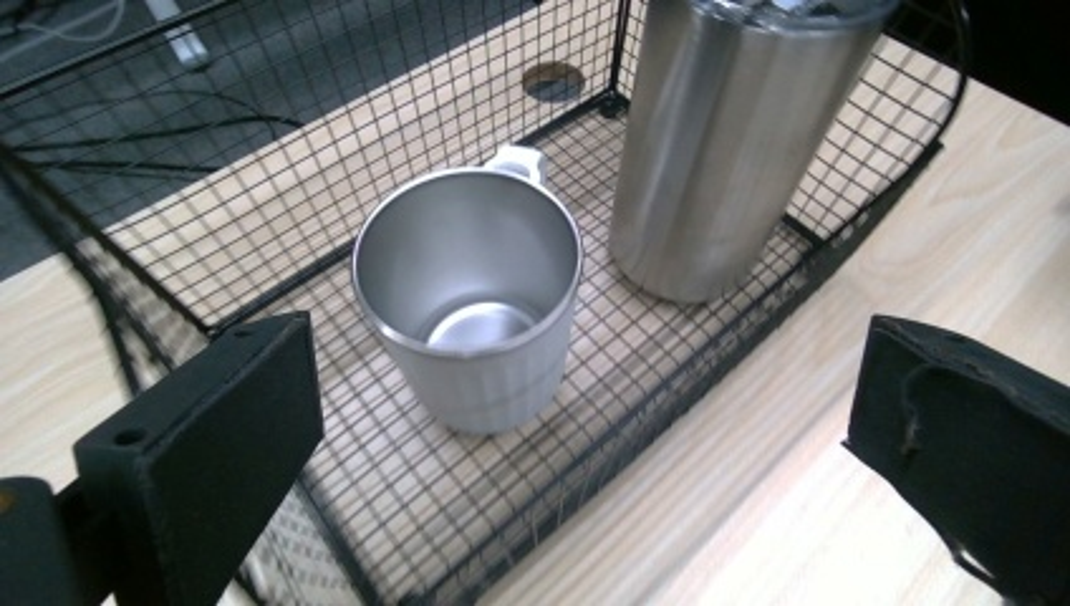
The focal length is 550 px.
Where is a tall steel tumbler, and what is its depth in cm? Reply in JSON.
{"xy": [748, 64], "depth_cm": 18.8}
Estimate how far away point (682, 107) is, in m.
0.214
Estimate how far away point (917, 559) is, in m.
0.253
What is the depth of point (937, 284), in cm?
33.2
